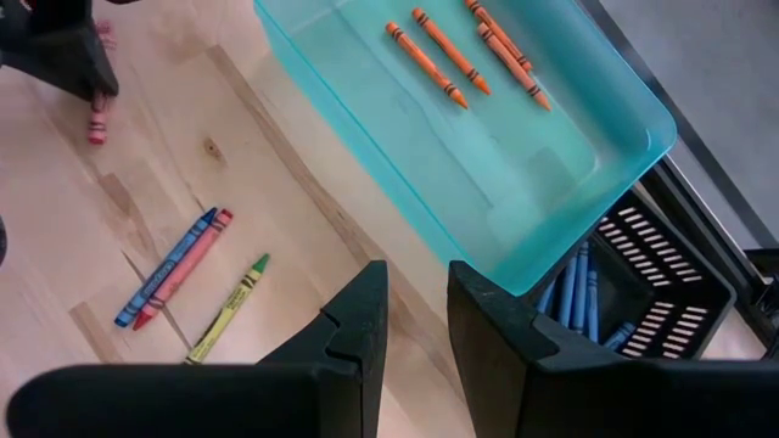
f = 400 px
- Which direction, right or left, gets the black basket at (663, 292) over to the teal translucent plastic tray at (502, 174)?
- left
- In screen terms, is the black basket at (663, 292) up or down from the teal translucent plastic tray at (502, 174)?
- down
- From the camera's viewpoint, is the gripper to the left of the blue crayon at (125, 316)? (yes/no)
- no
